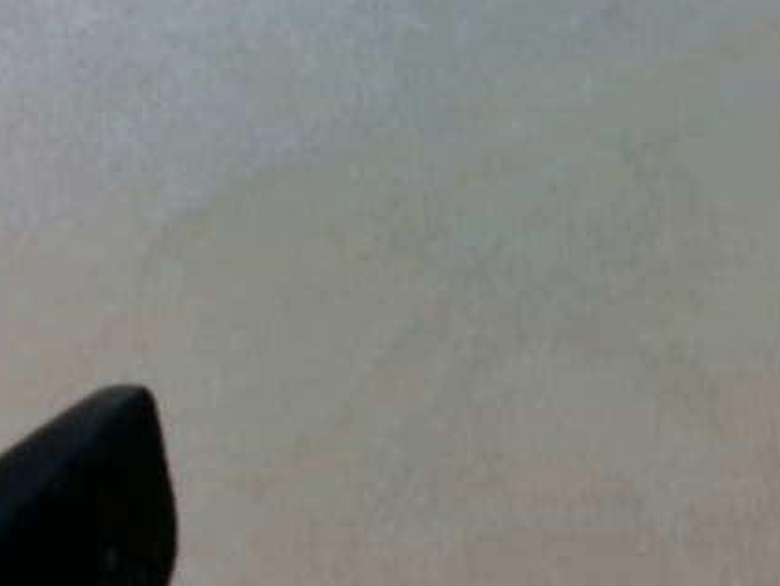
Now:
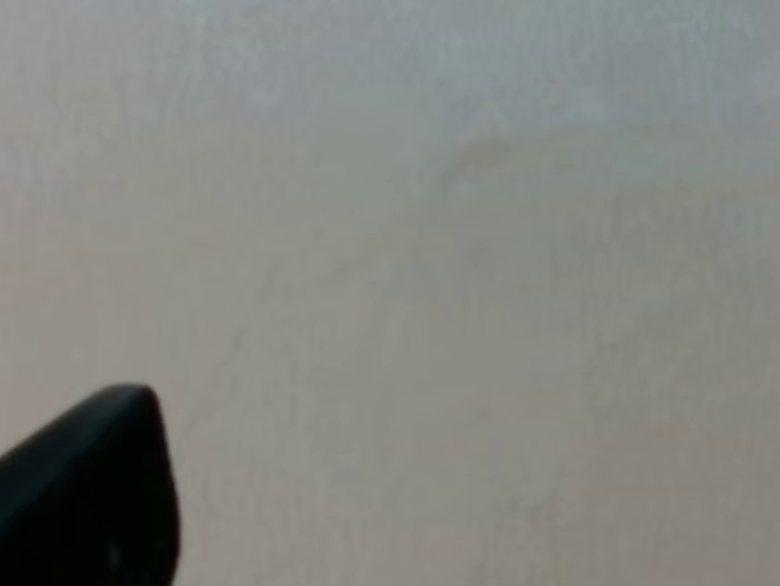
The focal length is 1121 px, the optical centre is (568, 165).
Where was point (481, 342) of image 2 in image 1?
[234, 422]
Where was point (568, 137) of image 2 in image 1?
[267, 185]
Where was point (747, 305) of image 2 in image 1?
[491, 293]
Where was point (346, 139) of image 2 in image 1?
[27, 260]
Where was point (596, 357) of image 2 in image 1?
[356, 395]
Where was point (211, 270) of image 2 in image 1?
out of view
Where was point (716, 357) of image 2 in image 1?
[475, 354]
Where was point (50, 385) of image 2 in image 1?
out of view
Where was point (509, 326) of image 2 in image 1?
[258, 395]
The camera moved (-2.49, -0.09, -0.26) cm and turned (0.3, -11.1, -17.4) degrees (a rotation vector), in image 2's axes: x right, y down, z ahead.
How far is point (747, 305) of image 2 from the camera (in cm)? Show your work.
Same point in image 1: (491, 293)
Lens distortion: small
Corrected for the turn = (491, 293) rotated by (-0.3, 11.1, 17.4) degrees = (670, 303)
Parallax in x = 670 - 747 = -77 px
Pixels from centre = 670 - 568 = 102 px
Depth = (focal length · move right - pixels from centre · move ahead) / parallax = (1121 · (-2.49) - 102 · (-0.26)) / (-77) = (-2791.29 - (-26.52)) / (-77) = -2764.77 / (-77) = 35.9 cm
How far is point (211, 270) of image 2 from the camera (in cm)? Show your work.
Same point in image 1: out of view, so can't triangulate
Estimated depth ≈ 37.1 cm
